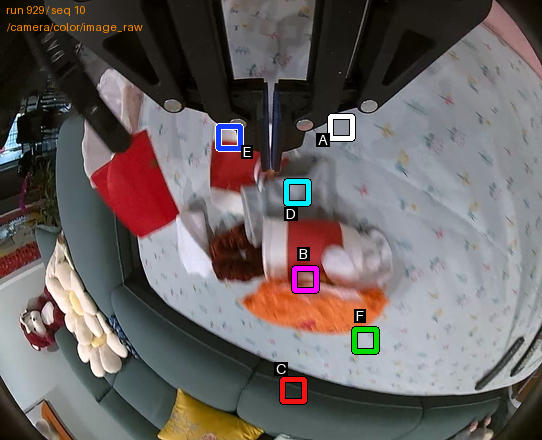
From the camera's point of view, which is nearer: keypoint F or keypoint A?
Keypoint A.
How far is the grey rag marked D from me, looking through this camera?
Depth: 0.182 meters.
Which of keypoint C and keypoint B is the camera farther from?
Keypoint C is farther.
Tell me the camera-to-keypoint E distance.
Around 0.185 meters.
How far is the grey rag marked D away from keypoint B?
0.075 meters
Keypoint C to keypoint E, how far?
Straight line: 0.714 meters.
